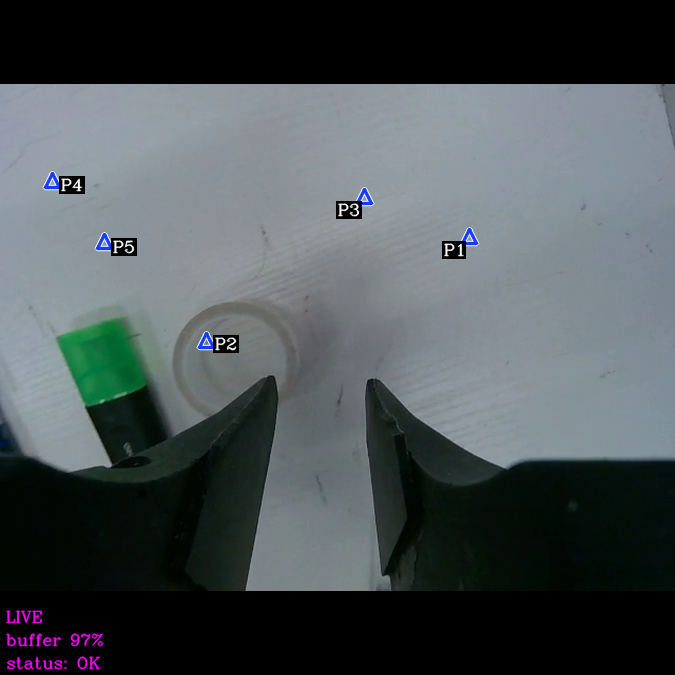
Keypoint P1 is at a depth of 17.6 cm.
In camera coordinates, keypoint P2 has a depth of 18.4 cm.
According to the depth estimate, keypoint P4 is 17.5 cm from the camera.
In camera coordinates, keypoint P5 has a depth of 17.8 cm.
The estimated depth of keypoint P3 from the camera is 17.5 cm.
